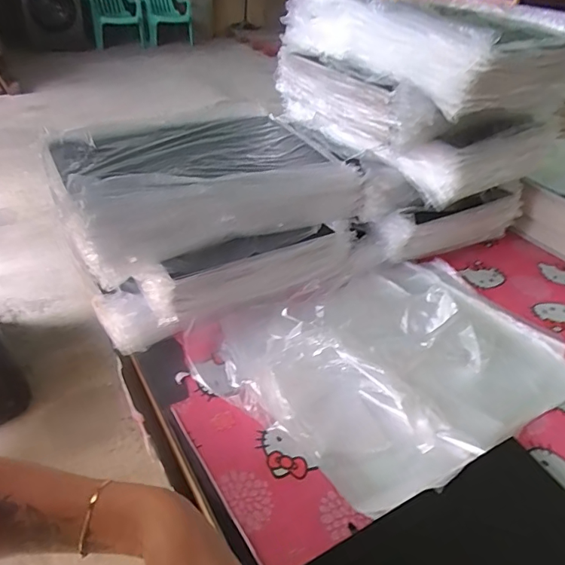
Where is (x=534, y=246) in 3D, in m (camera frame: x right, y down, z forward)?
(0.526, -0.075, 0.966)

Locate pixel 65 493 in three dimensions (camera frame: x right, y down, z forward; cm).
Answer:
(-16.3, 15.8, 34.7)

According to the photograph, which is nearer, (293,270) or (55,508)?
(55,508)

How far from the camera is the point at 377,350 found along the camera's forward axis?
1.991ft

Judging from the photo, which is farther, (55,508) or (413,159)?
(413,159)

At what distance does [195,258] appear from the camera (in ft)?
1.985

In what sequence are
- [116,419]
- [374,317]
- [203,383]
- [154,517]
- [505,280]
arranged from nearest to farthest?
[154,517]
[203,383]
[374,317]
[505,280]
[116,419]

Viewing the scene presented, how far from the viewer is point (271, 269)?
0.646 meters

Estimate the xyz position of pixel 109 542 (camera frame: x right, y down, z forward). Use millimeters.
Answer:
(-125, 188, 334)

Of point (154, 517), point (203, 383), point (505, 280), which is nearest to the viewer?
point (154, 517)

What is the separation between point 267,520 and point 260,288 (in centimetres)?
29.9

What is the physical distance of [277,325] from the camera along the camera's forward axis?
64.1 centimetres

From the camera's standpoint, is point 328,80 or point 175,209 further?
point 328,80

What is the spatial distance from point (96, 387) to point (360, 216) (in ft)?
4.350

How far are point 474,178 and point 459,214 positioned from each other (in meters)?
0.103

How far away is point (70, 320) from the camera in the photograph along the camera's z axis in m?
2.098

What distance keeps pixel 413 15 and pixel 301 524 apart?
69.0cm

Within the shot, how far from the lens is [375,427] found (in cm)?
55.9

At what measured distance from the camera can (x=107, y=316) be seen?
0.605 metres

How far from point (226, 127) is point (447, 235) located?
424mm

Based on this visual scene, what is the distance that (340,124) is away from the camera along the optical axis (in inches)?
29.54

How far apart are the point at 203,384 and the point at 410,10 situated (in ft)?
2.011

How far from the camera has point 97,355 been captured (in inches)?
74.91
